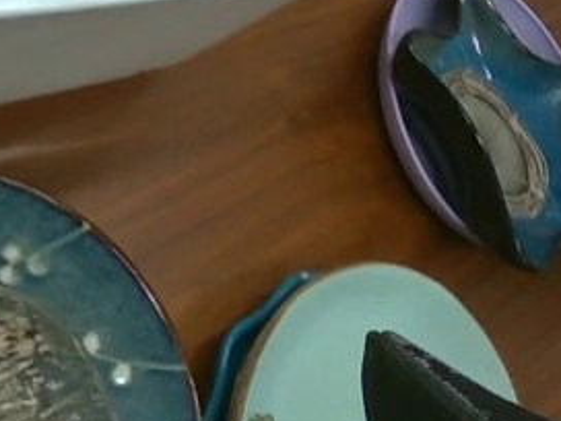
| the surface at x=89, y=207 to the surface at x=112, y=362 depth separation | 66 mm |
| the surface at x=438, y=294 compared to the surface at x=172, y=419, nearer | the surface at x=172, y=419 |
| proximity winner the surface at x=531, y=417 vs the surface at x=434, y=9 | the surface at x=531, y=417 |
